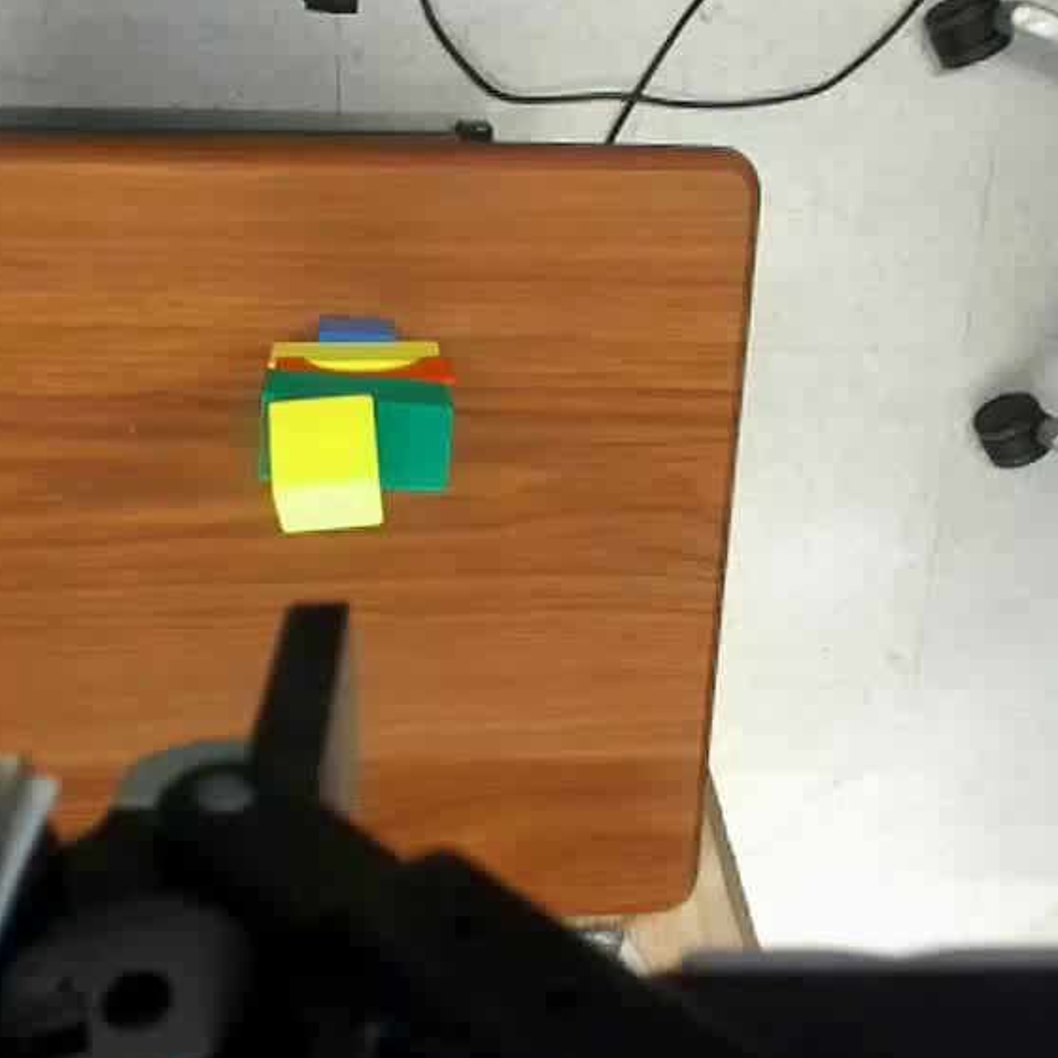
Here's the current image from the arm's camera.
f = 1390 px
1. How much is the width of the yellow top block at (320, 429)?
0.028 meters
2. distance from camera to the yellow top block at (320, 429)?
0.374 meters
